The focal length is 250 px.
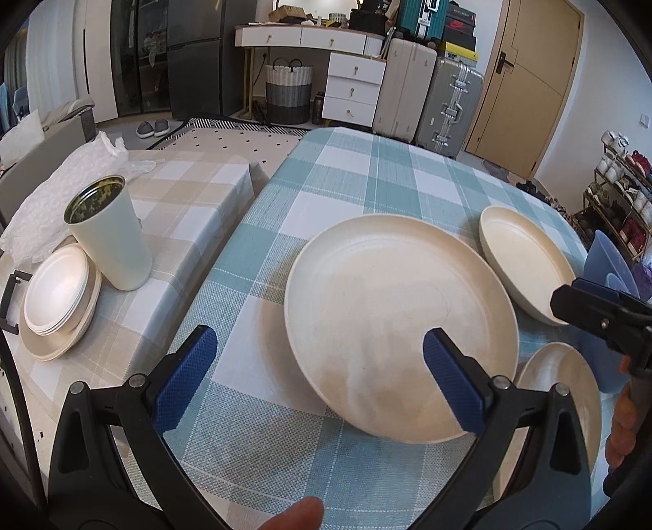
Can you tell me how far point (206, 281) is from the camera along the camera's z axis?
0.21m

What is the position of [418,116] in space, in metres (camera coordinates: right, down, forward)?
(0.745, -1.053, 1.555)

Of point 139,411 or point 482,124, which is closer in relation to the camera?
point 139,411

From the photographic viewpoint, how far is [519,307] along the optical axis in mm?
230

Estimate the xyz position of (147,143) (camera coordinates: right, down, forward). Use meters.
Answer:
(-1.419, -0.941, 1.560)

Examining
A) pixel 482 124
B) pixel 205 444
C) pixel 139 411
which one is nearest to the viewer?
pixel 139 411

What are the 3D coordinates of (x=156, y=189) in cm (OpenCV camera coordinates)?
(-34.3, -14.2, 43.5)

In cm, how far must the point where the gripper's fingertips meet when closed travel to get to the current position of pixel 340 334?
7.0

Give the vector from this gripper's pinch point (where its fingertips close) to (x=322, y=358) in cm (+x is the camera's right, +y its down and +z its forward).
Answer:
(0.3, 4.1, 4.6)

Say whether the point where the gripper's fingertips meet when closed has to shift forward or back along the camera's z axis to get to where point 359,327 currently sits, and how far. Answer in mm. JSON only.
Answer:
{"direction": "forward", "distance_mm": 67}

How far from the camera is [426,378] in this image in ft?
0.57

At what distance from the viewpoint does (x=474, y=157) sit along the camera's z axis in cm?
212.1

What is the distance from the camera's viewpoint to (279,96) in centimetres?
164.4

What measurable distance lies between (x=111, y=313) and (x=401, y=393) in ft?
1.18

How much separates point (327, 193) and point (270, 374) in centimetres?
23.2

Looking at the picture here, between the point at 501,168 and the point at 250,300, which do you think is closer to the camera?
the point at 250,300

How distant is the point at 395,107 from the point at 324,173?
64.82 inches

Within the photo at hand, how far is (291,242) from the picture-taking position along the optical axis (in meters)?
0.25

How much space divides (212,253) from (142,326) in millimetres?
192

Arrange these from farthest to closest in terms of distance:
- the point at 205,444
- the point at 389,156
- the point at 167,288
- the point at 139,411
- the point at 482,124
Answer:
the point at 482,124 → the point at 389,156 → the point at 167,288 → the point at 205,444 → the point at 139,411

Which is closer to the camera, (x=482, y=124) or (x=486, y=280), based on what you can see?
(x=486, y=280)

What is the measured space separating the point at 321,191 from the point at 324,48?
168.6 cm

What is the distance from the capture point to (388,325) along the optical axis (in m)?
0.20

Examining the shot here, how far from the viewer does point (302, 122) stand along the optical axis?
1.86 m

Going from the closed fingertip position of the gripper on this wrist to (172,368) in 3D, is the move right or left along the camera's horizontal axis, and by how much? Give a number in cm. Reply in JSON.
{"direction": "left", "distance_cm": 5.1}

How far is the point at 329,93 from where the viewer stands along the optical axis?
1.58m

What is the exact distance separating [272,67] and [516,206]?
184.8 cm
